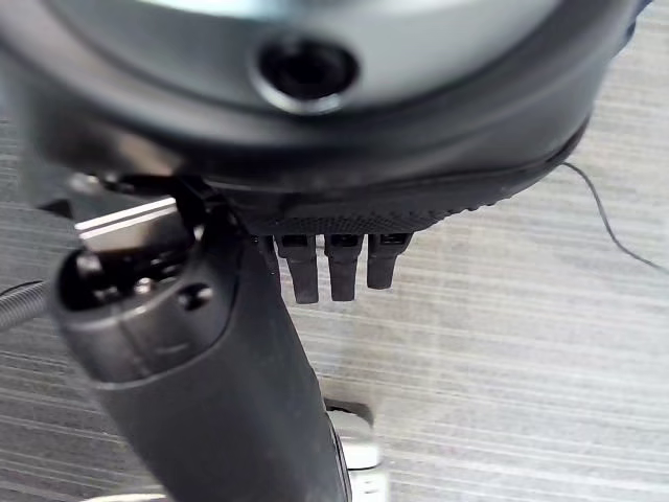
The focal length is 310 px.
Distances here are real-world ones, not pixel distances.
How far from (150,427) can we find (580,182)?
80.7cm

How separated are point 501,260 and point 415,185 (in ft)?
2.11

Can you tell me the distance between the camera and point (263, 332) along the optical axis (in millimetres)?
69

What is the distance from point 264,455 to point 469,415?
0.64m

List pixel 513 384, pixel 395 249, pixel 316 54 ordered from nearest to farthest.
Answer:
1. pixel 316 54
2. pixel 395 249
3. pixel 513 384

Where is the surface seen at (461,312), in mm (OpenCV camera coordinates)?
(250, 98, 617)

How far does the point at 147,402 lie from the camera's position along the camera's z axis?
52 millimetres

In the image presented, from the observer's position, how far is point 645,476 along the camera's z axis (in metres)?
0.56

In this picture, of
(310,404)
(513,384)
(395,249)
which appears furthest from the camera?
(513,384)

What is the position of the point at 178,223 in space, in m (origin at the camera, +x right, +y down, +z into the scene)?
(-0.028, -0.007, 0.057)

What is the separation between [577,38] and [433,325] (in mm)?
614

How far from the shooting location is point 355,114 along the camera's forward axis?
0.162ft

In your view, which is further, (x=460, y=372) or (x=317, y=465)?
(x=460, y=372)

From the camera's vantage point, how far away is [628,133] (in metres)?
0.64

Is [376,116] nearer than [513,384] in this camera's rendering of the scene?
Yes

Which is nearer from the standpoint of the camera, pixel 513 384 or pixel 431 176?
pixel 431 176

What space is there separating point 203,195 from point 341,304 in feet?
1.90

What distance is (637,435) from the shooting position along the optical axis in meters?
0.57

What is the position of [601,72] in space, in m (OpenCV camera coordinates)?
(0.048, -0.034, 0.056)

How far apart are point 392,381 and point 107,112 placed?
24.98 inches

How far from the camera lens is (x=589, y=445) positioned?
0.58 meters

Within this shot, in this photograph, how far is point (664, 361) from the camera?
1.926 ft

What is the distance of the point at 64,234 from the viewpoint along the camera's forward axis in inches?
26.78
